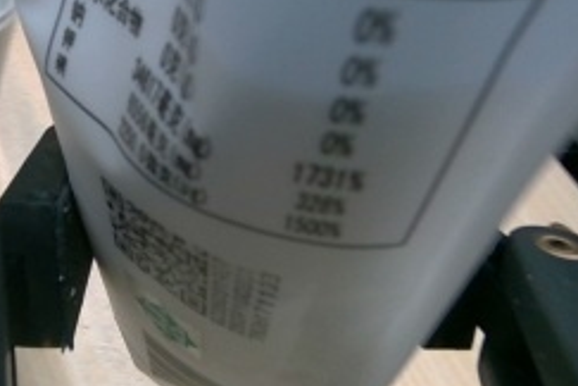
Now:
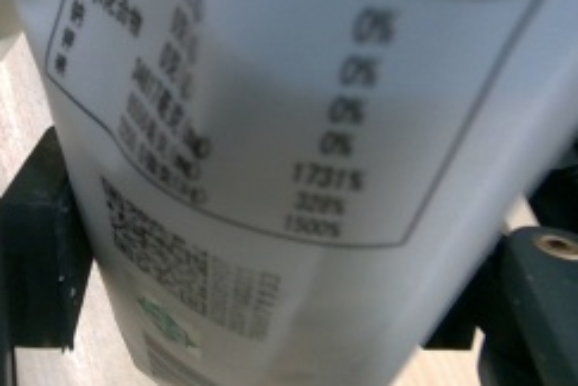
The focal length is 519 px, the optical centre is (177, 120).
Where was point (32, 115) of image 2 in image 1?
hidden
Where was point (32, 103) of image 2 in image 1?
hidden
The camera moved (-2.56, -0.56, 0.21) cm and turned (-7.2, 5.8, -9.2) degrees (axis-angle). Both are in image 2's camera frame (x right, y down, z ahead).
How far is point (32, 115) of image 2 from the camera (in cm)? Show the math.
Match in image 1: hidden, so can't triangulate
Depth ≈ 19.9 cm
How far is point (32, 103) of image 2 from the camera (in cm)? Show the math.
Match in image 1: hidden, so can't triangulate
Depth ≈ 20.1 cm
